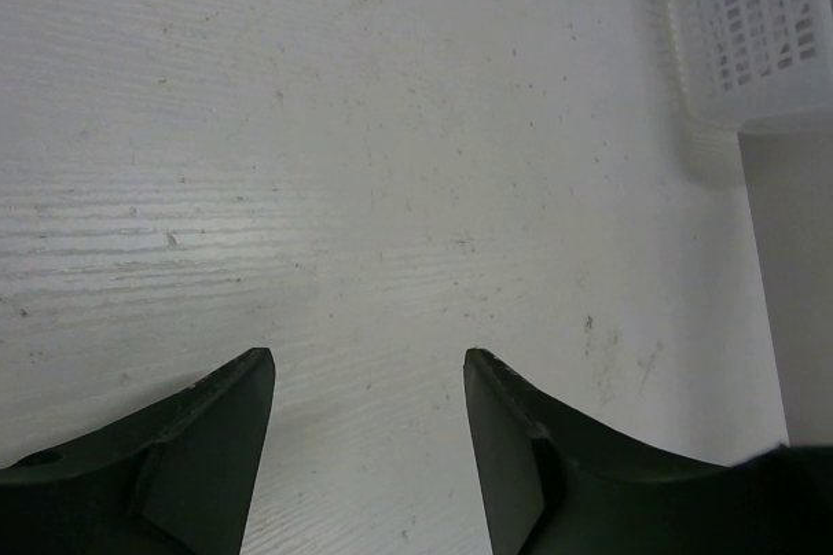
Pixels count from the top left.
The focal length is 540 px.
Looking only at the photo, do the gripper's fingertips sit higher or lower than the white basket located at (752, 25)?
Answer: lower
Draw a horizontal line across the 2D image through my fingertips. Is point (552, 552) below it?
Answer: yes
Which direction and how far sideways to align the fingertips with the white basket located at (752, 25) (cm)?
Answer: right by 28.4
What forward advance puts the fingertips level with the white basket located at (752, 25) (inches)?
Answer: 13.1
